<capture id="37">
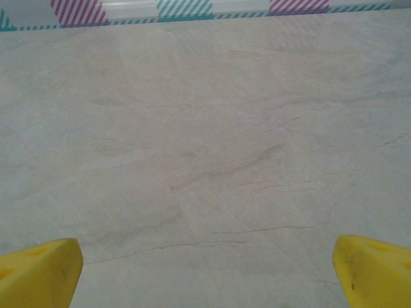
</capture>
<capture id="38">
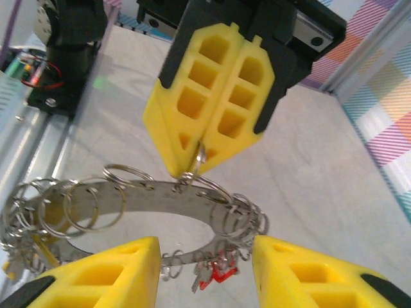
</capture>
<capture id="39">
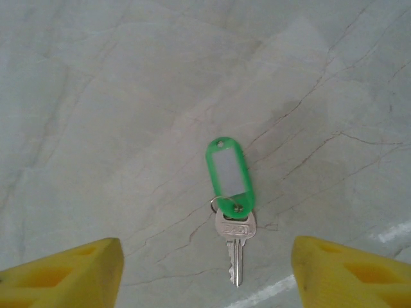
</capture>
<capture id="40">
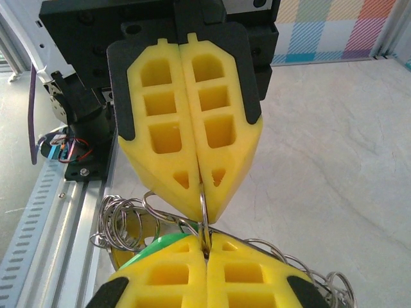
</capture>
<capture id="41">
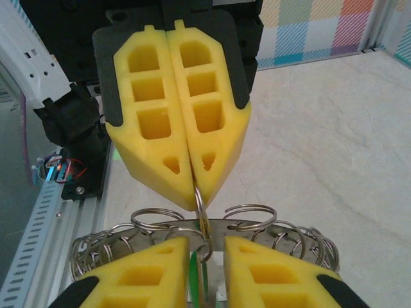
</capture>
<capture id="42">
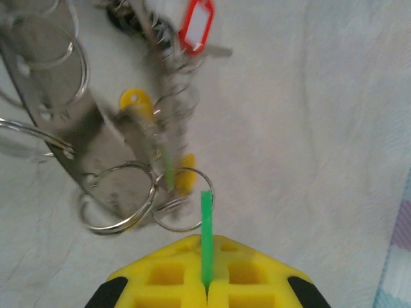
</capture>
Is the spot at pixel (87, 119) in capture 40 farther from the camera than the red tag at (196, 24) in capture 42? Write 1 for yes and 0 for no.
1
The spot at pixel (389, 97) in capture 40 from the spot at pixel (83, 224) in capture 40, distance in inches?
26.1 in
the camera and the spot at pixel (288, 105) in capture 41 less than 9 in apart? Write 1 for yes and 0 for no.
0
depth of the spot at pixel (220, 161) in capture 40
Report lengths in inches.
3.4 in
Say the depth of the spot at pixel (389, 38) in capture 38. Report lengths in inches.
28.8 in
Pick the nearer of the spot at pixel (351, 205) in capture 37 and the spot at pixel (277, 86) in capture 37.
The spot at pixel (351, 205) in capture 37
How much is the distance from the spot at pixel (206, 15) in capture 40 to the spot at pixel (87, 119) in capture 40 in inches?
14.6 in
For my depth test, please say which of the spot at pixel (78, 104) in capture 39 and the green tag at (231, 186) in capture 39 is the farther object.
The spot at pixel (78, 104) in capture 39
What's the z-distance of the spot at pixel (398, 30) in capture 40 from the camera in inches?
27.1 in
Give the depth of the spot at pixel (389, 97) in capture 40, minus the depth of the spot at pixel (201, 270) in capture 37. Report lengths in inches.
16.1 in
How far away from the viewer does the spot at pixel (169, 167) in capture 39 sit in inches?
6.5 in
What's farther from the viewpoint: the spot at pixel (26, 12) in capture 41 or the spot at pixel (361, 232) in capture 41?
The spot at pixel (361, 232) in capture 41
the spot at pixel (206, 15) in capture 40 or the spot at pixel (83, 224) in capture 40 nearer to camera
The spot at pixel (206, 15) in capture 40
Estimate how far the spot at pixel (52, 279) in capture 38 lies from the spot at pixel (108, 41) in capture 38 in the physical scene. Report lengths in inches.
23.2 in
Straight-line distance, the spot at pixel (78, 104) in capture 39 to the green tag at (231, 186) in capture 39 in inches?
5.0 in
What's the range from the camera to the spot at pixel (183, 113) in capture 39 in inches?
6.2 in
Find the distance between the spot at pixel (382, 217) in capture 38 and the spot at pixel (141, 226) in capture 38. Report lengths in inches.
20.2 in
